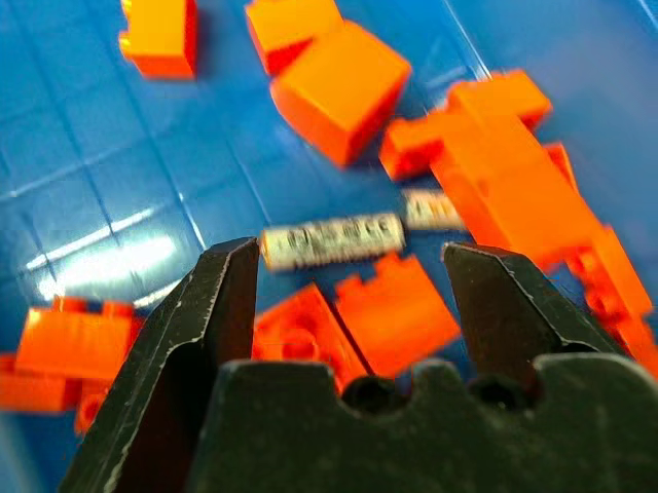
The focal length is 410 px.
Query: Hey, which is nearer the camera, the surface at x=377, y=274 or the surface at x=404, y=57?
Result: The surface at x=377, y=274.
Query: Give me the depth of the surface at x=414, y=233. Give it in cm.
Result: 14.6 centimeters.
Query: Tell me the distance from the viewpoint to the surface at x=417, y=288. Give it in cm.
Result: 12.9 centimeters.
